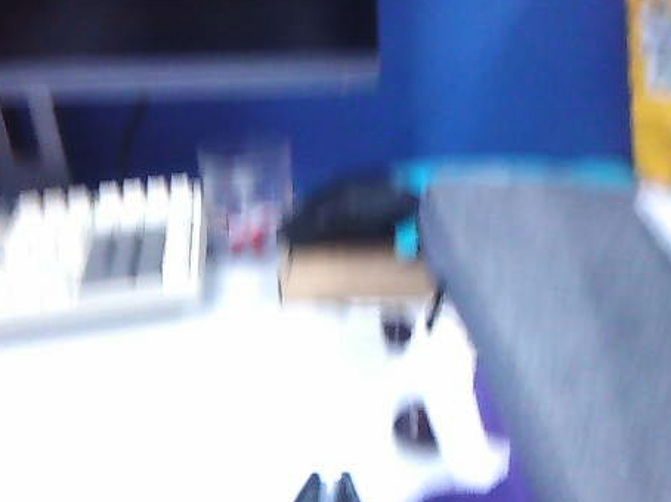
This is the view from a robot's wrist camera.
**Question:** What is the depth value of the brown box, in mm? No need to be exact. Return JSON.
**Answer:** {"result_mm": 515}

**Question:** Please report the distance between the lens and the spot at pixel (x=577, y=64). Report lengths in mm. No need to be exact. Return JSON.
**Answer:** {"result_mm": 599}

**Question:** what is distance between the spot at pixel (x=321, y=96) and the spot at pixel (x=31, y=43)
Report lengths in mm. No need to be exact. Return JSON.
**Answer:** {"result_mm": 240}

